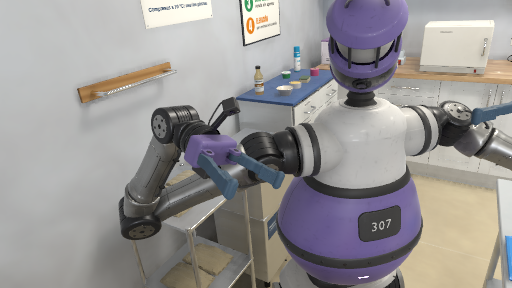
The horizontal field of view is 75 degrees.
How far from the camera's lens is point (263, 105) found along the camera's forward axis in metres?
2.14

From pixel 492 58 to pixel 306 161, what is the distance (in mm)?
2806

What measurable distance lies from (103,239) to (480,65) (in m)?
2.57

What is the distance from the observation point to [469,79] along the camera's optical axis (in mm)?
2359

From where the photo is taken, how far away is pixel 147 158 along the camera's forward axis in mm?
667

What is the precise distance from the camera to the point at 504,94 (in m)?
2.32

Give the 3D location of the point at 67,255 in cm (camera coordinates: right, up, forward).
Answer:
(-78.2, -46.3, 138.8)

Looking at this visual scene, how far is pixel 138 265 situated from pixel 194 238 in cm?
39.1

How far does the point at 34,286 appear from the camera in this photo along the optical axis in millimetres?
1291

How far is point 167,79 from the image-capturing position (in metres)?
1.70

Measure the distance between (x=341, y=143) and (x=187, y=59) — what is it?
1.27 metres

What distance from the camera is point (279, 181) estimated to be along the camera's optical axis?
545 millimetres

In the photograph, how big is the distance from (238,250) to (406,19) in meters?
1.61

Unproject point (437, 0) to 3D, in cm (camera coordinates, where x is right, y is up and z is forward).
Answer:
(151.1, 119.5, 278.6)

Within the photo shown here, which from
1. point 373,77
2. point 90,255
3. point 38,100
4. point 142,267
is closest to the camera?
point 373,77

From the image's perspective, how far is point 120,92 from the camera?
4.856 ft

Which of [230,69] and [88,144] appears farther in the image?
[230,69]

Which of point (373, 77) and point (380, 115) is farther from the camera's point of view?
point (380, 115)

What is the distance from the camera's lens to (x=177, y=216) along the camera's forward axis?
52.40 inches

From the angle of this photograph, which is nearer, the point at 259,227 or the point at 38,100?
the point at 38,100

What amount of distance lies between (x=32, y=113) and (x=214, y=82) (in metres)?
1.04

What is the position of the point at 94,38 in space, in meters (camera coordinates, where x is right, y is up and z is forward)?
(-0.646, 0.422, 1.338)

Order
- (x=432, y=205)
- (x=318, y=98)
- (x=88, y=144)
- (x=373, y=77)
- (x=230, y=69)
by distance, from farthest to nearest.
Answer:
1. (x=432, y=205)
2. (x=318, y=98)
3. (x=230, y=69)
4. (x=88, y=144)
5. (x=373, y=77)
